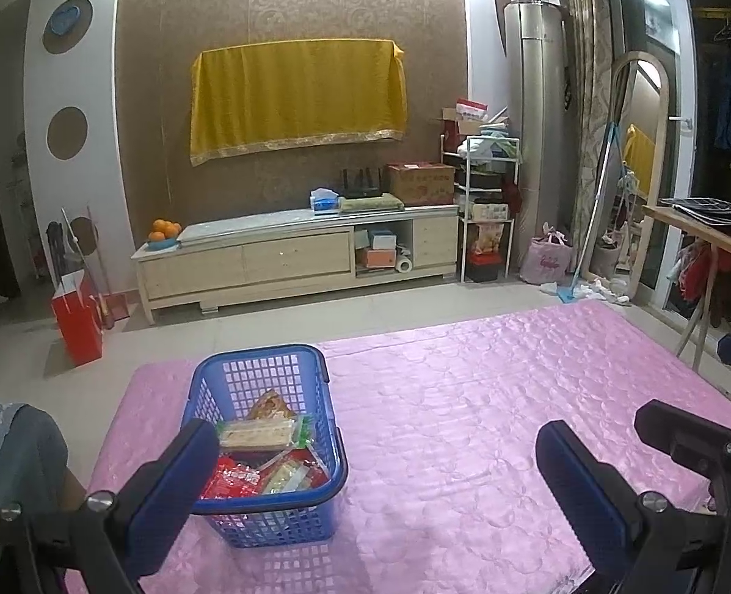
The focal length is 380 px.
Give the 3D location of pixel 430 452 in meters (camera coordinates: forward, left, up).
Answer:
(0.503, -0.093, -0.223)

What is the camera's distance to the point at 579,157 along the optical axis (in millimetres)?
1901

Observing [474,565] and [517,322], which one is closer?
[474,565]

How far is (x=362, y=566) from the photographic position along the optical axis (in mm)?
342

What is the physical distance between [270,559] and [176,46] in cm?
226.8

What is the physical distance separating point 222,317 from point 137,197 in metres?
0.92

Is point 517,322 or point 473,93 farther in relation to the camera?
point 473,93

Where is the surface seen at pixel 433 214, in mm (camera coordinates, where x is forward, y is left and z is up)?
(1963, -363, 445)

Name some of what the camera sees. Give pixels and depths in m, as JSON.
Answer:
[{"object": "snacks", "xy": [260, 443], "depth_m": 0.431}, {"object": "table", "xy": [461, 451], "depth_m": 0.498}, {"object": "blue basket", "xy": [272, 524], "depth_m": 0.332}]

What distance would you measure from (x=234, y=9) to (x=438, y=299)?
199.8 cm

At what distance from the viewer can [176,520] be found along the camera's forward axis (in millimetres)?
76

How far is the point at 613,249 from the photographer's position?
84.63 inches

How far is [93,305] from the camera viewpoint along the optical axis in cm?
157.9

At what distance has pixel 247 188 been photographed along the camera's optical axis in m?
2.00

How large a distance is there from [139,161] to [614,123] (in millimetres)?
2827

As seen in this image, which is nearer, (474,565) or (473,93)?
(474,565)

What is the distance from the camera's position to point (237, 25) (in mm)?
1570

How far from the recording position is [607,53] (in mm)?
1518
